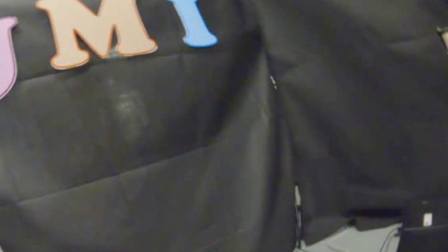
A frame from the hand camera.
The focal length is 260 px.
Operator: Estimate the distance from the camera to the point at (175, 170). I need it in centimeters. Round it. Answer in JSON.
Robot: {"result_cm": 78}
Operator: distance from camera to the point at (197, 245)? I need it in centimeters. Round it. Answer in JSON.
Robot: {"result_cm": 80}
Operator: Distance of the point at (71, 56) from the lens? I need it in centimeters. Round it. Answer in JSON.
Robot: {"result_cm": 64}
